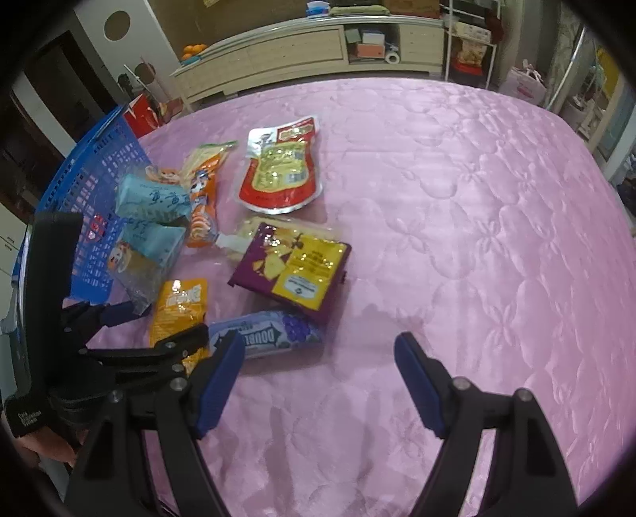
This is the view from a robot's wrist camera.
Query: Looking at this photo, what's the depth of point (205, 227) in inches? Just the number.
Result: 7.5
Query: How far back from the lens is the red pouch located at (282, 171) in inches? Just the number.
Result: 8.2
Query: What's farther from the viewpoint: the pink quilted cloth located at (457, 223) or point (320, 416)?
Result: pink quilted cloth located at (457, 223)
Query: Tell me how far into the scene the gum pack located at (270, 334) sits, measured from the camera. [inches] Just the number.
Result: 5.8
